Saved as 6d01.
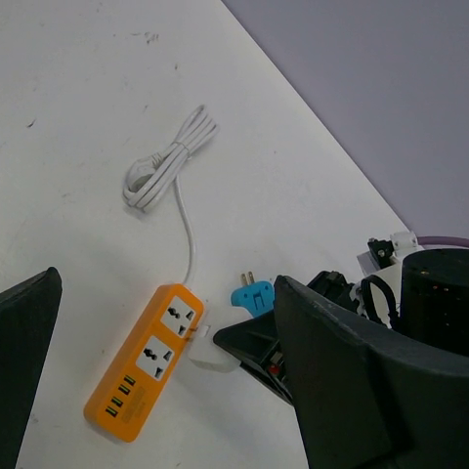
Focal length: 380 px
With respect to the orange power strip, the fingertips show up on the right side of the frame.
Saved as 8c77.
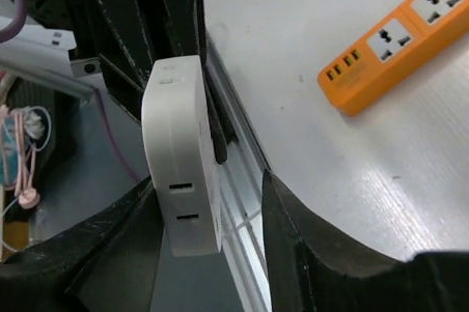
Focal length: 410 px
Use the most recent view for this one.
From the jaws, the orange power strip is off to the right as seen in the photo.
